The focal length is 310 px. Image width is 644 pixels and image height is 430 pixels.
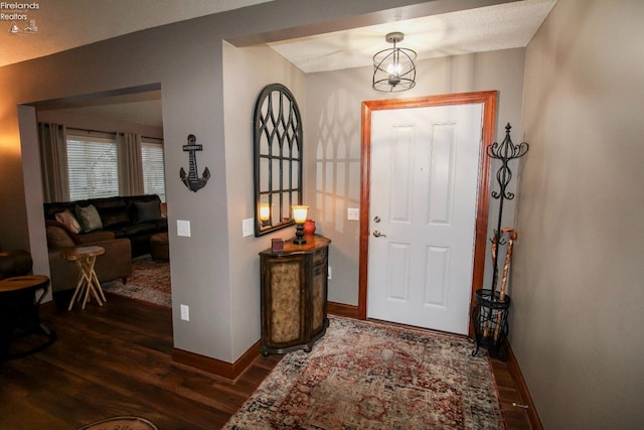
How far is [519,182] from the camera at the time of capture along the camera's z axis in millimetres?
2502

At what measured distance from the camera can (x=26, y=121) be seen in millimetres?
3123

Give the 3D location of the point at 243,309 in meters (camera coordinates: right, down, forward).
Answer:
(-0.61, 0.73, 2.39)

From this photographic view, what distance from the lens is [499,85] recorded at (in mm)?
2578

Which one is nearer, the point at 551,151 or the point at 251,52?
the point at 551,151

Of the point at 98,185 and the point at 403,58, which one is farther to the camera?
the point at 98,185

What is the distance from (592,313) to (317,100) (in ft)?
8.89

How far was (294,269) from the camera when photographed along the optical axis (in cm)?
250

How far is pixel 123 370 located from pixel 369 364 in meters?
1.90

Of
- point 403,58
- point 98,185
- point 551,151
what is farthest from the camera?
point 98,185

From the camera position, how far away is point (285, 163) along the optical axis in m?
2.88

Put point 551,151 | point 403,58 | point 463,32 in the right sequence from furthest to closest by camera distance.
point 403,58
point 463,32
point 551,151

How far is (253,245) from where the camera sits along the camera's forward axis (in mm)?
2494

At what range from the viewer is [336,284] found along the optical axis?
3.29 metres

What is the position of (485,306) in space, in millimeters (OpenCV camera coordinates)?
(1289, 722, 2436)

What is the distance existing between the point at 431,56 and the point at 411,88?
301 mm

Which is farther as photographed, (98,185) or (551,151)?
(98,185)

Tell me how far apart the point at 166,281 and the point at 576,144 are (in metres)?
4.55

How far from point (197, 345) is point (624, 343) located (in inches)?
97.6

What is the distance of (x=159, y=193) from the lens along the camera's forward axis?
714 cm

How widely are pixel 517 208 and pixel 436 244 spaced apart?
72 centimetres

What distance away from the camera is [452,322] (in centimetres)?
291

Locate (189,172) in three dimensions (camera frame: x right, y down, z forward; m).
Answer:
(-0.94, -0.30, 2.20)
